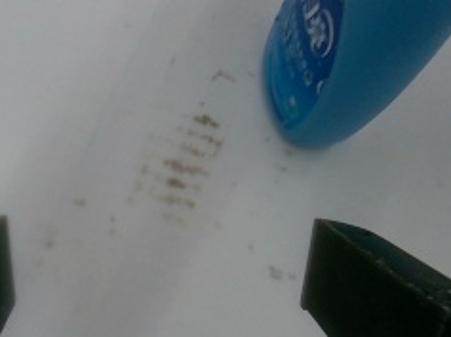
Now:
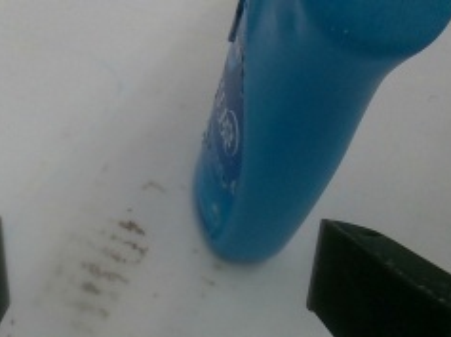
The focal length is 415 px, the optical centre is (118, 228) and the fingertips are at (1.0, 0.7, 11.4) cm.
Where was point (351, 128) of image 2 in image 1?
[442, 37]
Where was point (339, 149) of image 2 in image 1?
[426, 58]
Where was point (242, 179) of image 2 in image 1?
[330, 81]
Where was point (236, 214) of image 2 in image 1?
[318, 110]
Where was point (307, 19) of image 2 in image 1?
out of view
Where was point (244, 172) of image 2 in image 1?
[334, 74]
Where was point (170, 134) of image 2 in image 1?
[235, 14]
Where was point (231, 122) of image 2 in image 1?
[323, 22]
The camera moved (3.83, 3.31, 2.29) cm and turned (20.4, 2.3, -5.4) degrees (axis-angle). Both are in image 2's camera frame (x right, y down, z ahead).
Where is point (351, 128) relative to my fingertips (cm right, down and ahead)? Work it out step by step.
In image 1: (442, 37)
Lens distortion: small
Corrected for the turn = (442, 37) rotated by (-20.4, -2.3, 5.4) degrees = (401, 226)
Disparity in y = 226 − 128 = 98 px
Pixels from centre = 226 − 228 = -2 px
Depth = (focal length × move down − pixels from centre × move ahead) / disparity = (415 × 3.31 − (-2) × 2.29) / 98 = (1373.65 − (-4.58)) / 98 = 1378.23 / 98 = 14.1 cm
Right of the camera = (x − centre x) × depth / focal length = (351 − 118) × 14.1 / 415 = 7.9 cm
Down from the camera = (y − centre y) × depth / focal length = (128 − 228) × 14.1 / 415 = -3.4 cm
From the fingertips = (right, down, depth) − fingertips = (7.9, -3.4, 14.1) − (1.0, 0.7, 11.4) = (6.9, -4.1, 2.7) cm
Between the fingers? no
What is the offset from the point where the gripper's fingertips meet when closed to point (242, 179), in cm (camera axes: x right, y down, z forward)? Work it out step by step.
In image 1: (330, 81)
Lens distortion: small
Corrected for the turn = (330, 81) rotated by (-20.4, -2.3, 5.4) degrees = (305, 254)
Disparity in y = 254 − 179 = 75 px
Pixels from centre = 254 − 228 = 26 px
Depth = (focal length × move down − pixels from centre × move ahead) / disparity = (415 × 3.31 − 26 × 2.29) / 75 = (1373.65 − 59.54) / 75 = 1314.11 / 75 = 17.5 cm
Right of the camera = (x − centre x) × depth / focal length = (242 − 118) × 17.5 / 415 = 5.2 cm
Down from the camera = (y − centre y) × depth / focal length = (179 − 228) × 17.5 / 415 = -2.1 cm
From the fingertips = (right, down, depth) − fingertips = (5.2, -2.1, 17.5) − (1.0, 0.7, 11.4) = (4.2, -2.8, 6.1) cm
Between the fingers? no
